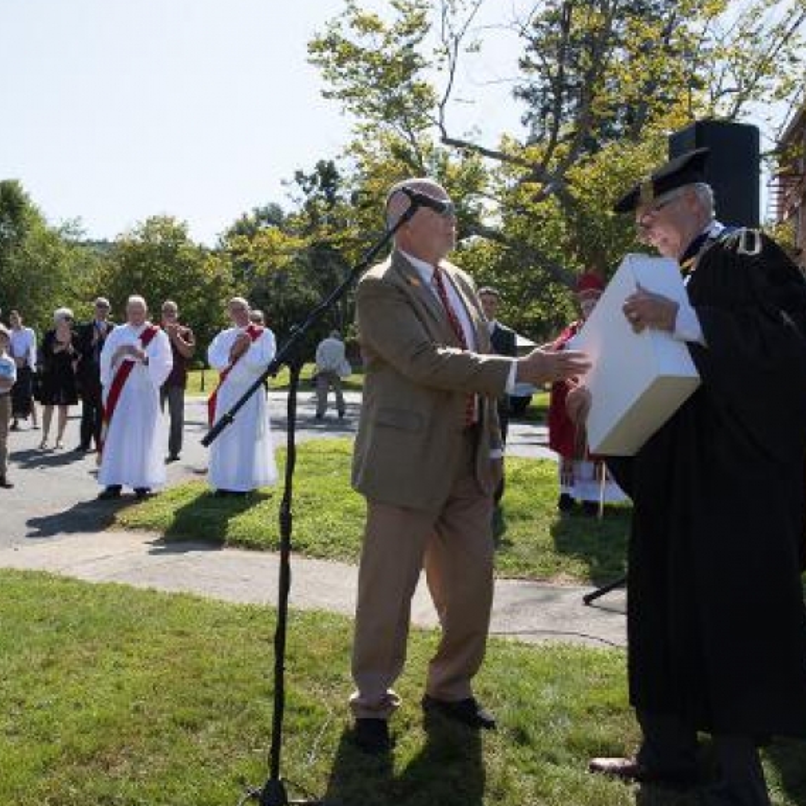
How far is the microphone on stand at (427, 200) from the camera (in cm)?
417.2
